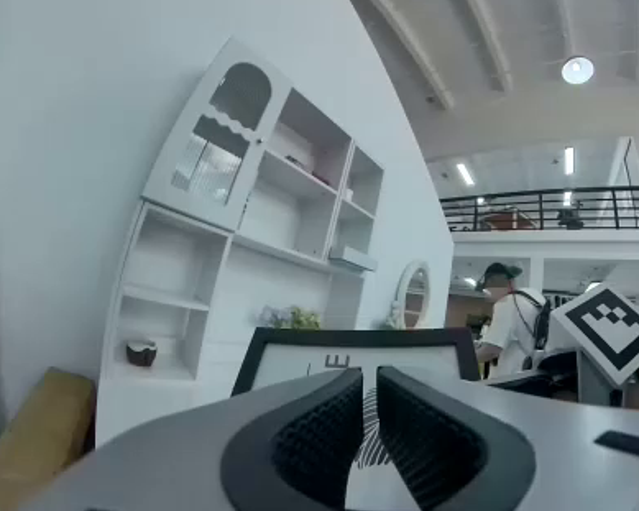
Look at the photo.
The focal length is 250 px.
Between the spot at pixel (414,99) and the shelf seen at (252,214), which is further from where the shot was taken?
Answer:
spot at pixel (414,99)
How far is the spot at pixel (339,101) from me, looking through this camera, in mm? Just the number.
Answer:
1475
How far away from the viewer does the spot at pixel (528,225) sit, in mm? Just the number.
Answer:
3798
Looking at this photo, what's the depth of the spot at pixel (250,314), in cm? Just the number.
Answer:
114.1
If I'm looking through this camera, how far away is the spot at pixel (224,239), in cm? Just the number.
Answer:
83.5
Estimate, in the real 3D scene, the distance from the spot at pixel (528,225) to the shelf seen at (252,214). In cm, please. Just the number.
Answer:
512.6
